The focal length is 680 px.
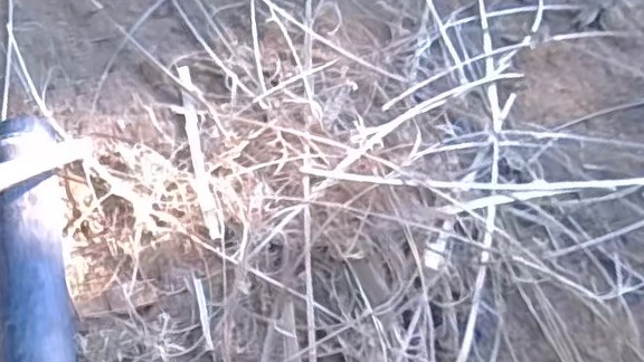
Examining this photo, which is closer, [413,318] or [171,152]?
[413,318]

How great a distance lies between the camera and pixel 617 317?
3.272 feet

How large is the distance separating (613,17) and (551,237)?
0.625 meters

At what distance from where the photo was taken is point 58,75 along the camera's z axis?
42.22 inches

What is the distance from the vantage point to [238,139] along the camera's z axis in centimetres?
102.9

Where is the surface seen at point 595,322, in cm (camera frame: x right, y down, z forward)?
(34.3, 18.3, 99.4)

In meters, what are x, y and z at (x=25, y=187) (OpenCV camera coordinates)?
(-0.384, 0.009, 0.827)

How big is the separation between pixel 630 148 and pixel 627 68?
226 mm

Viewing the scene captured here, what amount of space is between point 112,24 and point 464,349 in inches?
30.74

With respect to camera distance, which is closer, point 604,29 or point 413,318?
point 413,318

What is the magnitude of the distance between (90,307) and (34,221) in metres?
0.136

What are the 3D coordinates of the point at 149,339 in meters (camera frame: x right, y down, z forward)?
(-0.220, 0.201, 0.842)

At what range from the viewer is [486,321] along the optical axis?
943mm

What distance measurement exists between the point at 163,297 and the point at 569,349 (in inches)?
20.53

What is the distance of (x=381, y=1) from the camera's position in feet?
4.378

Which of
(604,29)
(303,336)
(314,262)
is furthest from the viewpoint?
(604,29)

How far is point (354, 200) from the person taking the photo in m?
0.955

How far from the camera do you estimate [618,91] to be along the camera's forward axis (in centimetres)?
134.0

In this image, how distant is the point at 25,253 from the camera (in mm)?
780

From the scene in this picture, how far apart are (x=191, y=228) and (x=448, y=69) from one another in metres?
0.531

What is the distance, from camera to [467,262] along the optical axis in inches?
37.53

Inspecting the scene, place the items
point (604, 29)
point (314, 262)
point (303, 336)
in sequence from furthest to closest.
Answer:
point (604, 29) > point (314, 262) > point (303, 336)
